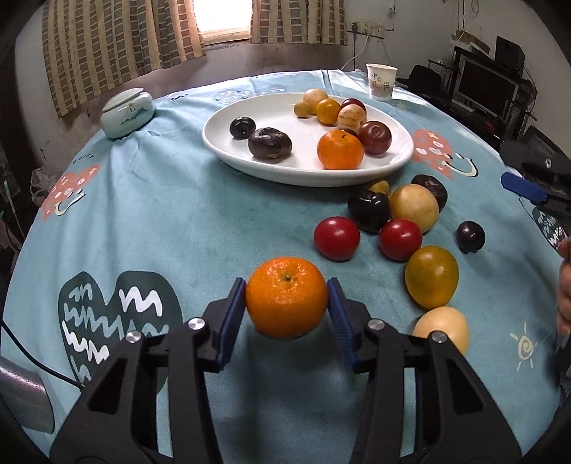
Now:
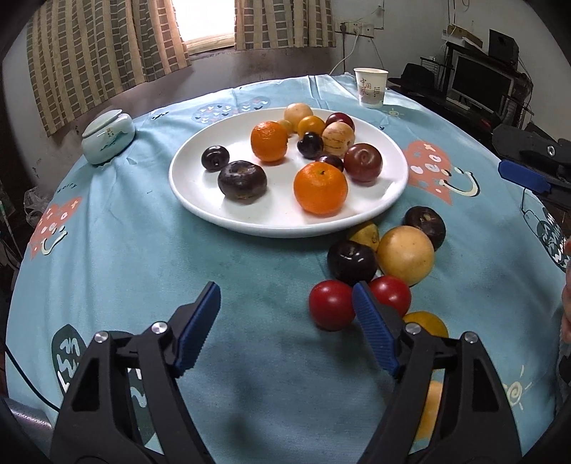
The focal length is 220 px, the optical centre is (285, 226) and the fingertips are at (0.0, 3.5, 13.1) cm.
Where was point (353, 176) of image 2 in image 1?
[366, 148]
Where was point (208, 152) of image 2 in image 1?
[237, 122]
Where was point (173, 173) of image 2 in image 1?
[205, 135]
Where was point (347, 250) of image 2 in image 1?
[365, 195]
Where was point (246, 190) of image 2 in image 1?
[275, 149]
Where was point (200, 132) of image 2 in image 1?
[226, 107]
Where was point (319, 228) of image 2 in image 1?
[343, 174]
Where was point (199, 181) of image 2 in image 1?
[228, 145]
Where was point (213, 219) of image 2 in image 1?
[247, 169]
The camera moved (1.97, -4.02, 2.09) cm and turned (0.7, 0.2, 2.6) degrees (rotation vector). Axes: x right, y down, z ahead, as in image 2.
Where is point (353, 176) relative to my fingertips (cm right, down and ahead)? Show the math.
In image 1: (366, 148)
Lens distortion: too large to triangulate
Estimated depth ≈ 20.5 cm
Right of the camera ≈ 6.7 cm
Down from the camera ≈ -4.8 cm
From the fingertips = (right, down, depth) - fingertips = (6.7, -4.8, 20.5) - (0.0, 3.5, 13.1) = (6.7, -8.3, 7.4) cm
Is that point where the fingertips would close? no
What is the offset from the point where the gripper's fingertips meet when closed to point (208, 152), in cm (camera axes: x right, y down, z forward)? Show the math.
In image 1: (237, 122)
Lens distortion: too large to triangulate
Estimated depth ≈ 22.3 cm
Right of the camera ≈ -8.4 cm
Down from the camera ≈ -8.1 cm
From the fingertips = (right, down, depth) - fingertips = (-8.4, -8.1, 22.3) - (0.0, 3.5, 13.1) = (-8.4, -11.6, 9.2) cm
Is that point where the fingertips would close? no
